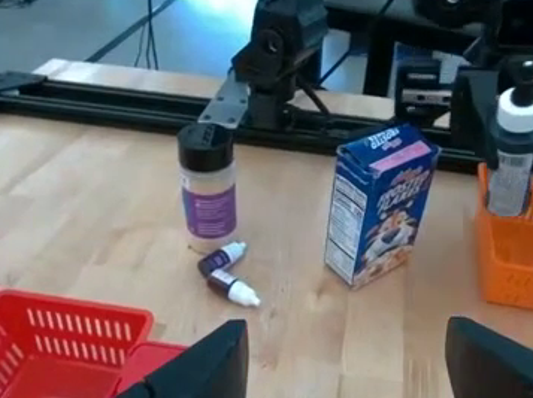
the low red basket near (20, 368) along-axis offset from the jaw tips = 19.5 centimetres
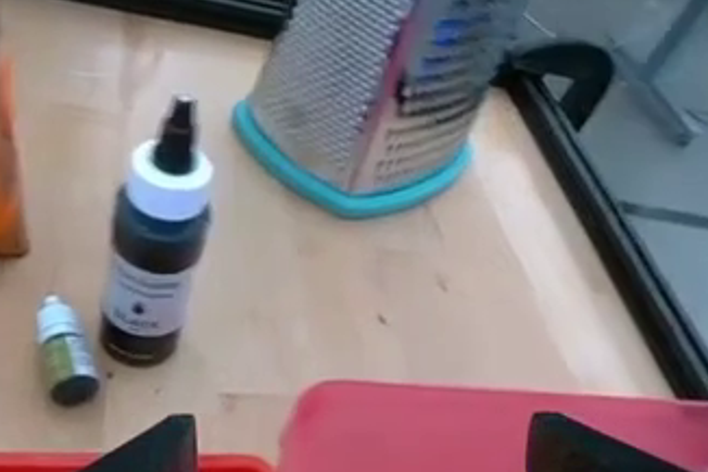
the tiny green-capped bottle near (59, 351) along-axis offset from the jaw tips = 15.4 centimetres
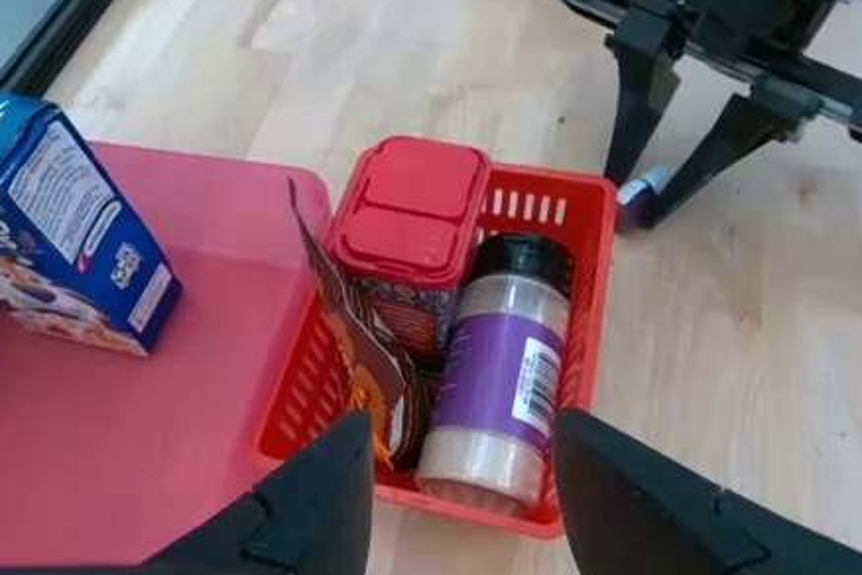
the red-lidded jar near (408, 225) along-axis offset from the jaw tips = 13.3 centimetres
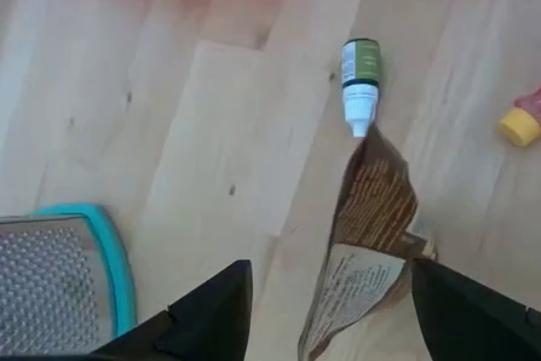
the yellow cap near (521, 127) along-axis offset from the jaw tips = 7.3 centimetres
